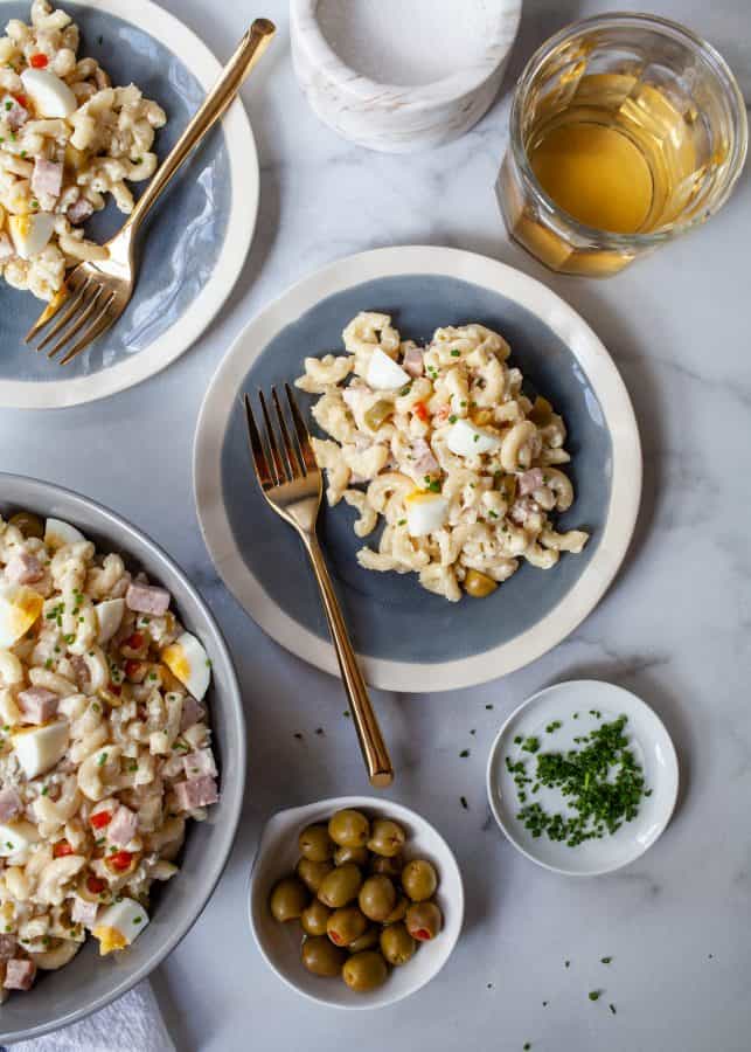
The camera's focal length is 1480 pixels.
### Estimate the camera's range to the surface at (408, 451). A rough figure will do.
Around 70 cm.

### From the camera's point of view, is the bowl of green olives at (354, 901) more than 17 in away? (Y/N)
Y.

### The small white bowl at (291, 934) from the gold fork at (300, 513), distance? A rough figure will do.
Around 21 cm.

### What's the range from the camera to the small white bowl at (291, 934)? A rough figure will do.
Around 72 cm.

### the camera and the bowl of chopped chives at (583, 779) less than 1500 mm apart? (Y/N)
Y.

